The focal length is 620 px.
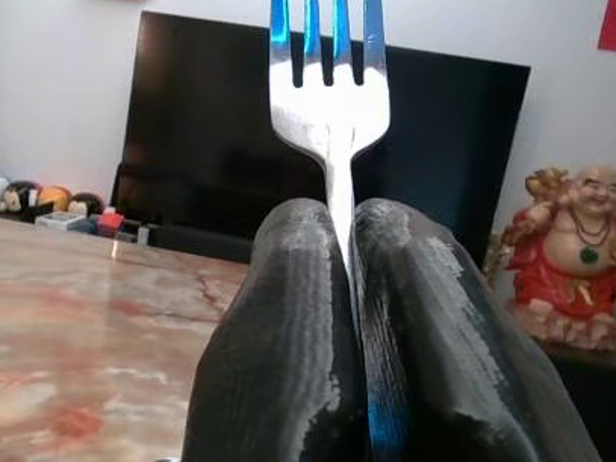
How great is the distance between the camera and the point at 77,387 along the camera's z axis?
0.460 metres

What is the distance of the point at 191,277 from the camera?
859 mm

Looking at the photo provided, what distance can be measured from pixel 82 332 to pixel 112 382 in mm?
111

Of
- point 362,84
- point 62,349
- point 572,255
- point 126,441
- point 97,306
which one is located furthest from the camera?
point 572,255

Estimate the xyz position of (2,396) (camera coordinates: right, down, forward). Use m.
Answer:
(-0.224, 0.121, 0.423)

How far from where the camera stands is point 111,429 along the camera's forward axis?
407 mm

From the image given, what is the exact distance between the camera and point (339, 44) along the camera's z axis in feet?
0.432

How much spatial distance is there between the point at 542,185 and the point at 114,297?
1.242m

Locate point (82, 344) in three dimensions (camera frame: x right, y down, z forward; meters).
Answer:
(-0.208, 0.105, 0.542)

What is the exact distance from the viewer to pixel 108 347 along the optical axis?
21.64 inches

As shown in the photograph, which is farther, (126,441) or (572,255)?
(572,255)

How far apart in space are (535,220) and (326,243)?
158.7 cm

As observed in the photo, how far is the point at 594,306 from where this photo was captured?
5.157ft

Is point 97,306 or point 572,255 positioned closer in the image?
point 97,306

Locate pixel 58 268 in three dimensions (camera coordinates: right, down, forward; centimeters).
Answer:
(-33.1, 5.0, 77.9)

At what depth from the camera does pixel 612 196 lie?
5.153 ft

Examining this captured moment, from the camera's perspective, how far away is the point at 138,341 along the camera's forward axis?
1.893 ft

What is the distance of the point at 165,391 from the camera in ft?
1.577

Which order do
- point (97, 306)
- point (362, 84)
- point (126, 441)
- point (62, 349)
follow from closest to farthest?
point (362, 84), point (126, 441), point (62, 349), point (97, 306)

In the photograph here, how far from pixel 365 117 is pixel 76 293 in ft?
2.118

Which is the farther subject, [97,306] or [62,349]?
[97,306]

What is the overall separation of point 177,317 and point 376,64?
23.01 inches

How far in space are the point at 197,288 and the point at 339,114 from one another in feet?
2.348
